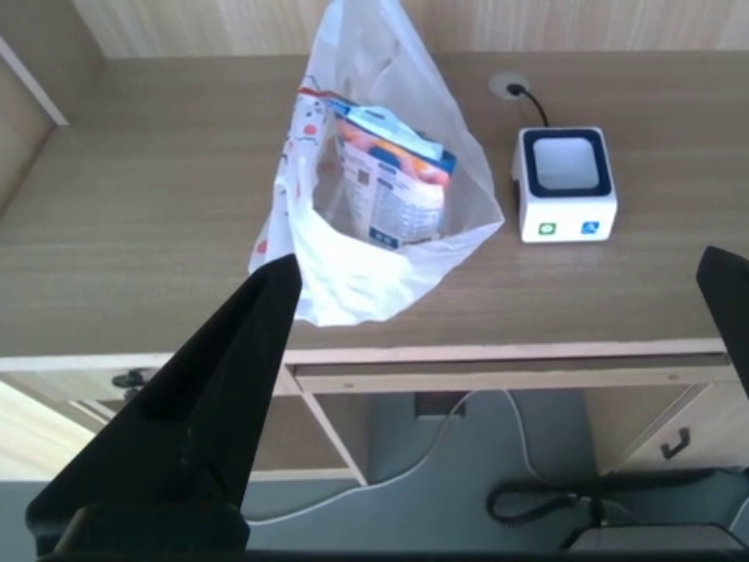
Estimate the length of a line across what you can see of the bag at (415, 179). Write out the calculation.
Real size ≈ 20.3 cm
Edge pixels: (285, 142), (497, 203)
Size in pixels = sqrt((497 - 285)^2 + (203 - 142)^2) = 221 px
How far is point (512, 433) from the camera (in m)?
1.16
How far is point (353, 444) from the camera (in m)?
0.94
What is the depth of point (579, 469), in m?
1.12
